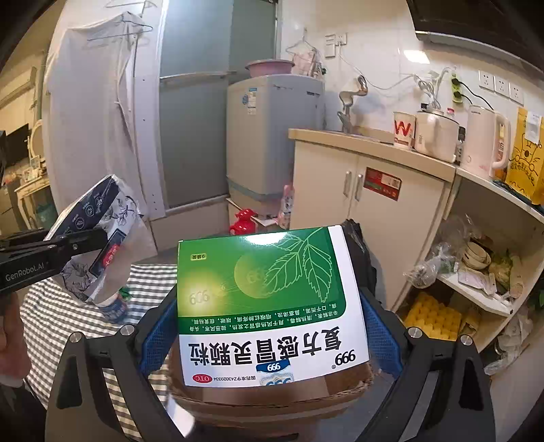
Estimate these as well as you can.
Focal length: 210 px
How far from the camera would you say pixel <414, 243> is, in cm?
60.1 centimeters

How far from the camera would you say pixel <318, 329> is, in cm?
8.8 centimeters

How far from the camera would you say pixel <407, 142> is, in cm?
56.6 centimeters

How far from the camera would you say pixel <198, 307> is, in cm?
9.0 centimeters

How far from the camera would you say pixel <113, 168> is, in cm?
88.0 centimeters

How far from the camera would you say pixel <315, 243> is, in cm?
10.8 centimeters

